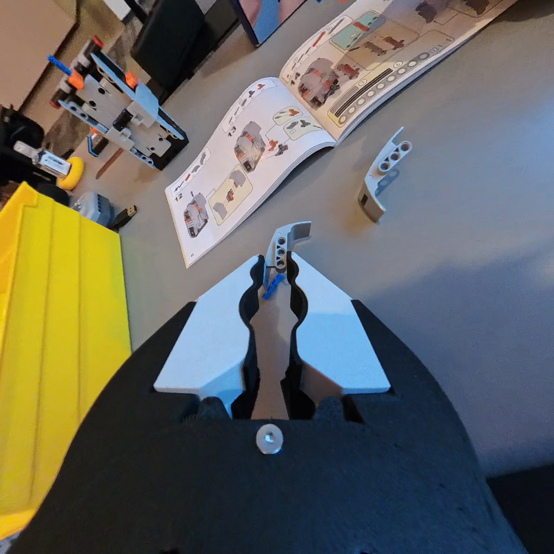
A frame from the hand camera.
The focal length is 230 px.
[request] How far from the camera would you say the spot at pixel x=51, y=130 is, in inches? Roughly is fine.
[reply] 140
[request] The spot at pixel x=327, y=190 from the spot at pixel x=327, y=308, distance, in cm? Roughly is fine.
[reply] 13
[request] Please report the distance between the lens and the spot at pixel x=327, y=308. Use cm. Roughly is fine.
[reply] 9
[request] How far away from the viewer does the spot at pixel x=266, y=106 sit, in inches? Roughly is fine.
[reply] 9
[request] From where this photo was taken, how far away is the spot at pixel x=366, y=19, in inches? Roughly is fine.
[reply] 8
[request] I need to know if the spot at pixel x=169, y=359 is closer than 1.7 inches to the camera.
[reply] No.
